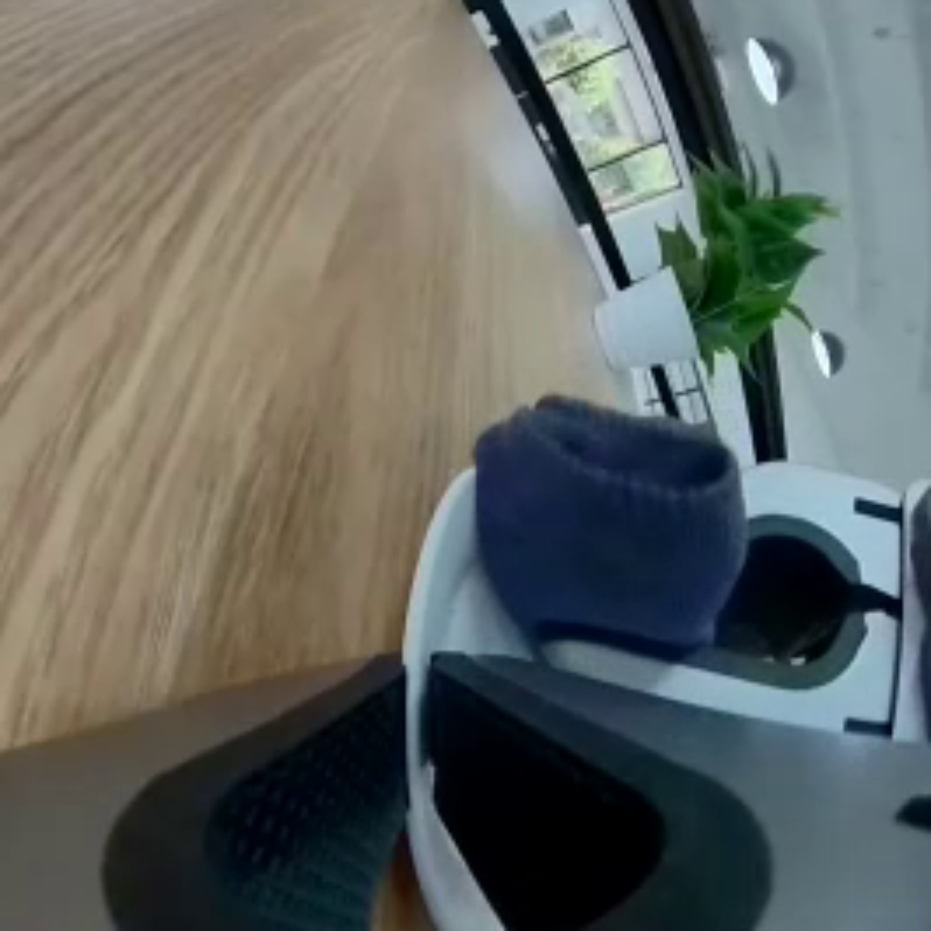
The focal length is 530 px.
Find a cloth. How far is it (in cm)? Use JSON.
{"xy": [610, 523], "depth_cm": 11.3}
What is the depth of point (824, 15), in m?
3.470
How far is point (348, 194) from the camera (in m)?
0.159
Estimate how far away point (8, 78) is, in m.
0.067
